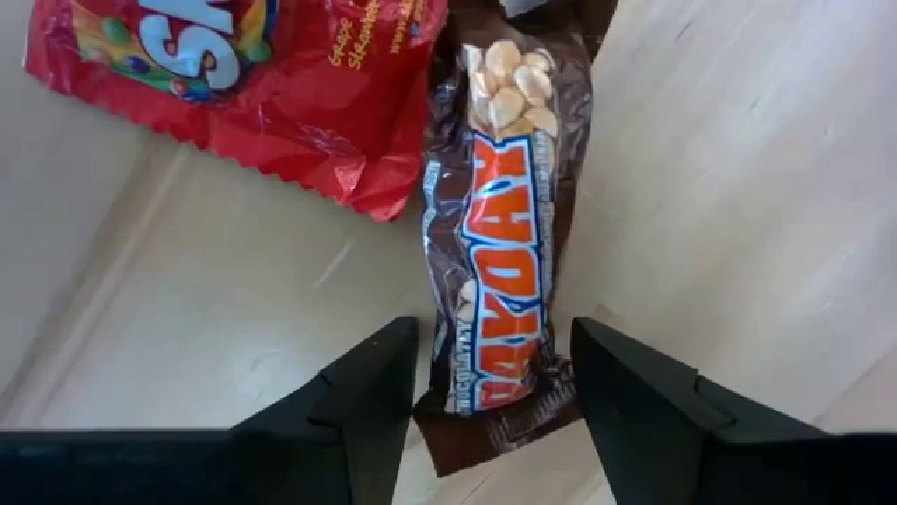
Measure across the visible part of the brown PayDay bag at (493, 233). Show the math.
Real size ≈ 2.6 cm
Endpoints: (423, 228), (564, 240)
Size in pixels = sqrt((564 - 423)^2 + (240 - 228)^2) = 142 px
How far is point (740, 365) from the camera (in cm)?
12.3
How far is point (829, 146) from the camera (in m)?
0.10
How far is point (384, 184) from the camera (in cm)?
8.7
